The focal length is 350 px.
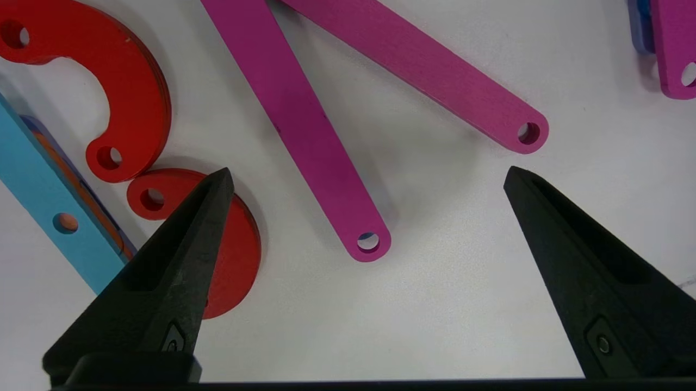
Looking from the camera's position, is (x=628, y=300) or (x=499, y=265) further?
(x=499, y=265)

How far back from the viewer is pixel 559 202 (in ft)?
0.323

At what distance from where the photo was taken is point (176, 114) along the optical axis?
0.142m

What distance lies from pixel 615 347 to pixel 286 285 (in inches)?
5.00

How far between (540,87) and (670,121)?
0.061m

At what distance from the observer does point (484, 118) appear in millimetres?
140

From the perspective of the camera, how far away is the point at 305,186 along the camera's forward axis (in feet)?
0.501

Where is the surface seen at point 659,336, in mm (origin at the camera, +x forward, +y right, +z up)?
(63, 57, -26)

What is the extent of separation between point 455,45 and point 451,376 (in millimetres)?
164

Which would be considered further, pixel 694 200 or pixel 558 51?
pixel 694 200

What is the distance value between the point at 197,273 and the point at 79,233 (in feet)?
0.288

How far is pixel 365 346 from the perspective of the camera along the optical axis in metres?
0.178

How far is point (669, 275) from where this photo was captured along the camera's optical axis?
171mm

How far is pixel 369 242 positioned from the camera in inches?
6.33

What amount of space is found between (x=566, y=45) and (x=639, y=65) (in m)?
0.032

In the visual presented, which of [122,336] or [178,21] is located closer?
[122,336]

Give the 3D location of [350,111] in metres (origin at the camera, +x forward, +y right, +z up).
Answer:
(0.144, 0.003, 0.033)

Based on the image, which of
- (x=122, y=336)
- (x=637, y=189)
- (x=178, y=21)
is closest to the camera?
(x=122, y=336)

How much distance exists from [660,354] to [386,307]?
0.119 metres

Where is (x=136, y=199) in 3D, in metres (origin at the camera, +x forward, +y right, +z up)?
(0.142, -0.085, -0.003)

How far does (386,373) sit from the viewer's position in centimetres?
18.4

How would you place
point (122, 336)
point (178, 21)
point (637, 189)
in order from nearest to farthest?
point (122, 336) < point (178, 21) < point (637, 189)

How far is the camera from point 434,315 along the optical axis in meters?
0.174
